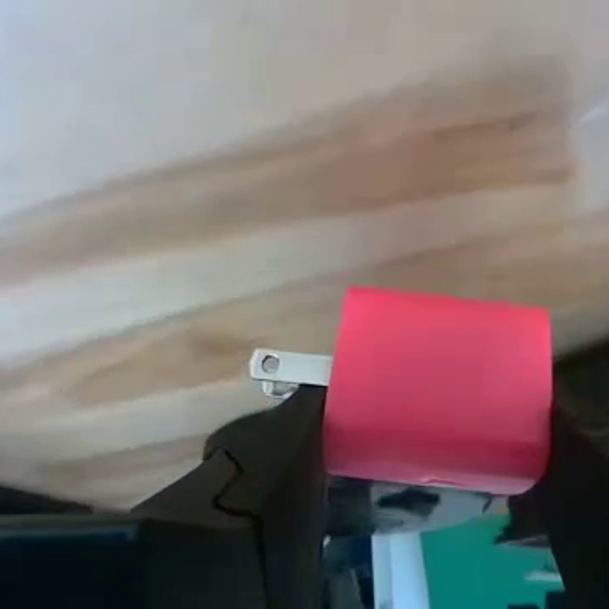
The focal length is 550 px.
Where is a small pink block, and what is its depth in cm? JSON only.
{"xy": [438, 405], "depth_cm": 9.7}
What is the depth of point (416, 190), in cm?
11.7
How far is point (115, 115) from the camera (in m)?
0.094
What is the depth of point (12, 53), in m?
0.083
